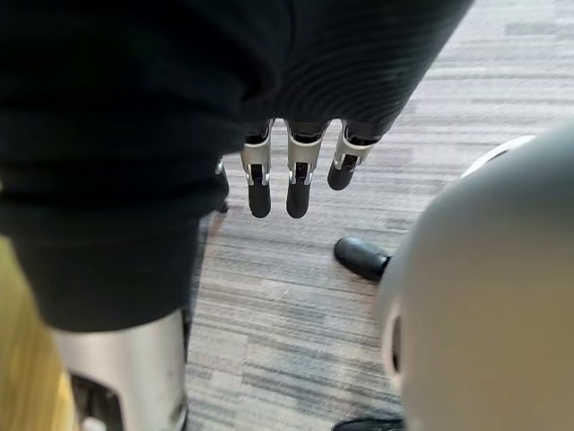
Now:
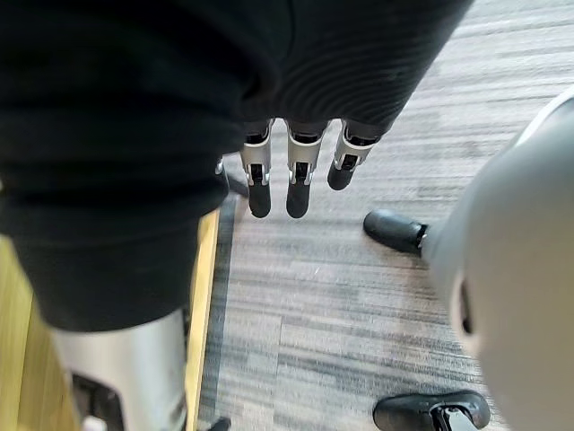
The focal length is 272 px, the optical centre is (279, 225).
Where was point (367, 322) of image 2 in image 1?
[331, 346]
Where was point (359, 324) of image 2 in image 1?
[323, 348]
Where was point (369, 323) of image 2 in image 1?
[332, 347]
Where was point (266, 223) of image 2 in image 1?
[240, 239]
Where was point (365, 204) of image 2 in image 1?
[337, 230]
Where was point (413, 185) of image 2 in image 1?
[382, 216]
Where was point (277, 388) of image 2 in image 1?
[239, 408]
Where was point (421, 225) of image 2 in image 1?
[387, 257]
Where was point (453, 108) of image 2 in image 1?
[425, 146]
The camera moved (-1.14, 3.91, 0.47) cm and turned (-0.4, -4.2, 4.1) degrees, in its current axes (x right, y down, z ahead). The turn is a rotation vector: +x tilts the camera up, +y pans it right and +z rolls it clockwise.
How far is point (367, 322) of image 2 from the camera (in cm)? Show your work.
Match in image 1: (331, 346)
Lens distortion: small
With the camera's turn undone = (331, 346) rotated by (0.4, 4.2, -4.1) degrees = (360, 341)
Disparity in y = 341 - 322 = 19 px
Pixels from centre = 341 - 225 = 116 px
Depth = (focal length × move down - pixels from centre × move ahead) / disparity = (272 × 3.91 - 116 × 0.47) / 19 = (1063.52 - 54.52) / 19 = 1009 / 19 = 53.1 cm
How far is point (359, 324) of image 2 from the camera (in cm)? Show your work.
Match in image 1: (323, 348)
Lens distortion: small
With the camera's turn undone = (323, 348) rotated by (0.4, 4.2, -4.1) degrees = (352, 343)
Disparity in y = 343 - 324 = 19 px
Pixels from centre = 343 - 225 = 118 px
Depth = (focal length × move down - pixels from centre × move ahead) / disparity = (272 × 3.91 - 118 × 0.47) / 19 = (1063.52 - 55.46) / 19 = 1008.06 / 19 = 53.1 cm
